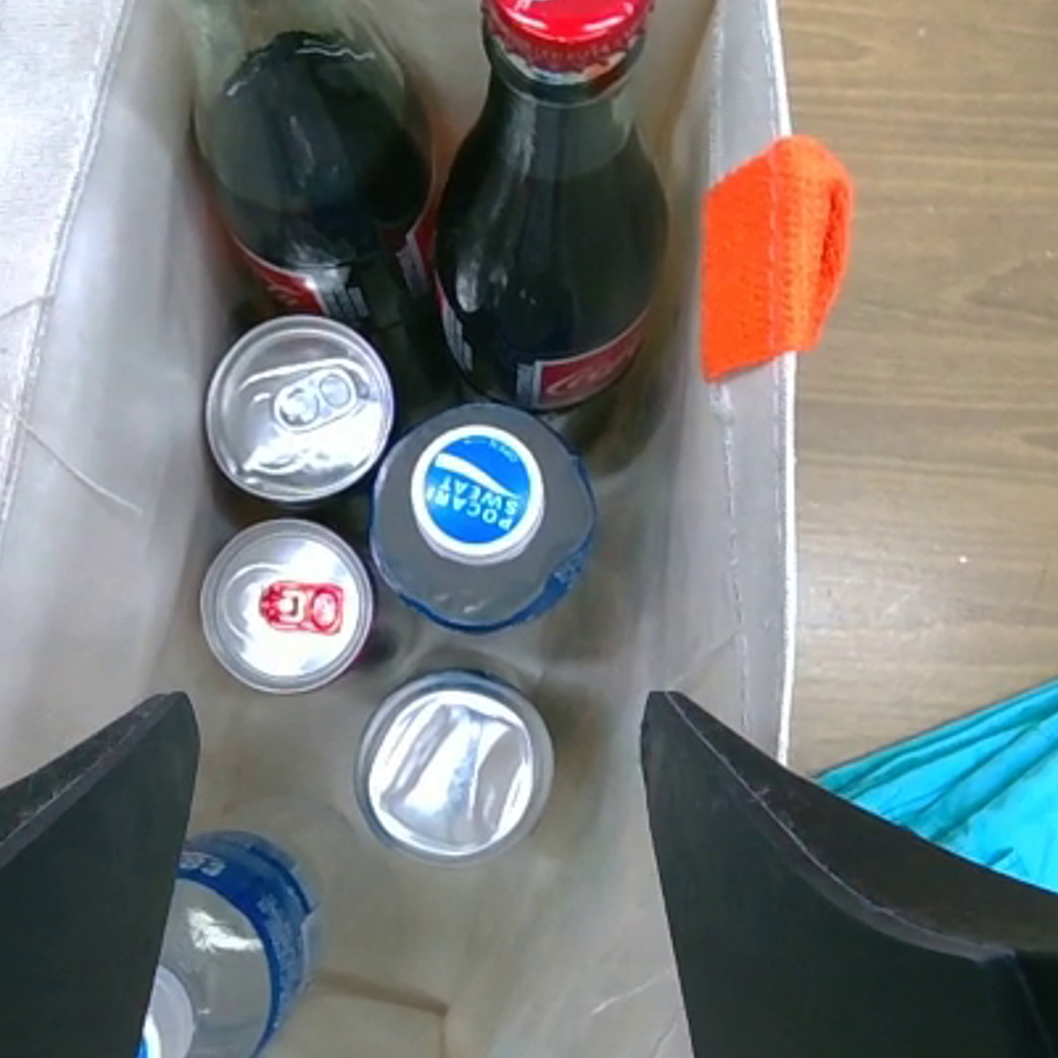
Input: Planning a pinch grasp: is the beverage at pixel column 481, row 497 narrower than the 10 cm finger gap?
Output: Yes.
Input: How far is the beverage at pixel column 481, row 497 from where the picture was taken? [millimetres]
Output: 232 mm.
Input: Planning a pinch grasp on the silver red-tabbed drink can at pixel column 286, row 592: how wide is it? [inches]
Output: 2.0 in.
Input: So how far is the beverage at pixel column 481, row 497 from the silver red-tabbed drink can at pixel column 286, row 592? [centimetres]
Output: 9.7 cm.
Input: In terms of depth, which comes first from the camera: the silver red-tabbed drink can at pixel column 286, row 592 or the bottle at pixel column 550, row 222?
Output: The bottle.
